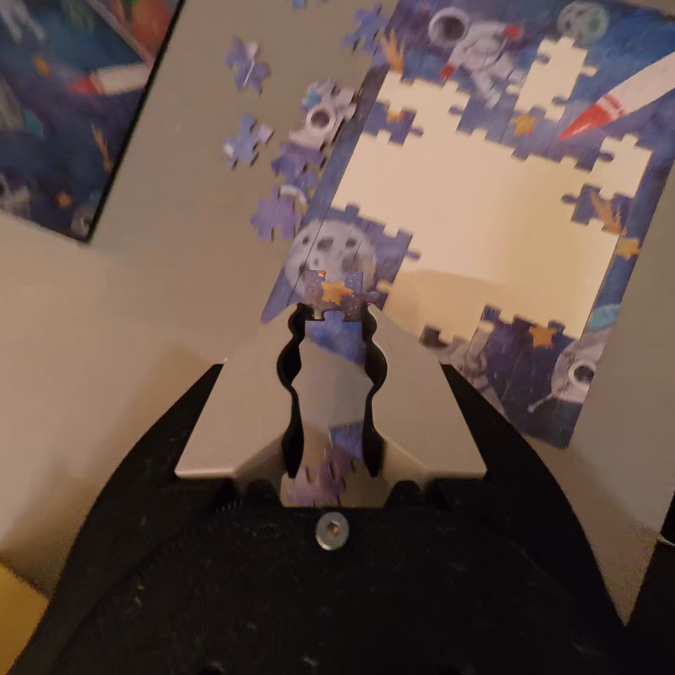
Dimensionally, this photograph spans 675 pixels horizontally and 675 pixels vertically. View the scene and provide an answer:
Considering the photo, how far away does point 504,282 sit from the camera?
19.0cm

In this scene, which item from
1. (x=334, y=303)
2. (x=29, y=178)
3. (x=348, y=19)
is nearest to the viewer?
(x=334, y=303)

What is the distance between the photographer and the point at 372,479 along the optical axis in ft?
0.611

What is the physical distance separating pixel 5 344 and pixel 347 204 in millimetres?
279

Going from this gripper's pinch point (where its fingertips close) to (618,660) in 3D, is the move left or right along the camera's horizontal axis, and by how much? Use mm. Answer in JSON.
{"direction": "right", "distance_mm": 40}

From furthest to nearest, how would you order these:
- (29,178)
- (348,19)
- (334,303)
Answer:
(348,19), (29,178), (334,303)

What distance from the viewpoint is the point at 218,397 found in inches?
3.25

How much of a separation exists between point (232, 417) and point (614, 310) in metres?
0.236

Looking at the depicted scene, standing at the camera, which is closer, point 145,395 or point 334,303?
point 334,303

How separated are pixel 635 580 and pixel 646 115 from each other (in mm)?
297

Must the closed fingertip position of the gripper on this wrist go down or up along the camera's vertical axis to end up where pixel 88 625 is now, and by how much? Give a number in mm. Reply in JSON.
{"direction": "down", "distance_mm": 56}

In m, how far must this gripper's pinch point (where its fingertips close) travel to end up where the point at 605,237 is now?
0.187

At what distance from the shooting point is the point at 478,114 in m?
0.201

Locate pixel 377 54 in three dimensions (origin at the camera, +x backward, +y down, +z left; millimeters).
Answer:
(-210, -210, -30)

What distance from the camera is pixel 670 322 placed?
17.9cm

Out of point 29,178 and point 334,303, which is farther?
point 29,178

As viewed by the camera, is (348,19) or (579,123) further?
(348,19)

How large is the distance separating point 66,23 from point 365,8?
0.202 meters

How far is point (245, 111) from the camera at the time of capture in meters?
0.216

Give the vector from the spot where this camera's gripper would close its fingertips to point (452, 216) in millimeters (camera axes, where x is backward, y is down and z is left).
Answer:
(-44, -70, -80)

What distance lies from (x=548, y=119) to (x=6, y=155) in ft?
1.149

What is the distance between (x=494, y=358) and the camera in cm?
18.6

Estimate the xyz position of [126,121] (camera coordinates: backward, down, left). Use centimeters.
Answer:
(-21.5, -16.5, 16.0)

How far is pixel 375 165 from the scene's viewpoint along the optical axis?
204 mm

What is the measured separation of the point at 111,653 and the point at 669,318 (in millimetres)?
285

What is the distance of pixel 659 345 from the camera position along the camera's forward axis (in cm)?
17.9

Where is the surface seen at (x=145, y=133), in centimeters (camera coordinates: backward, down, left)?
(-22.1, -15.9, 14.9)
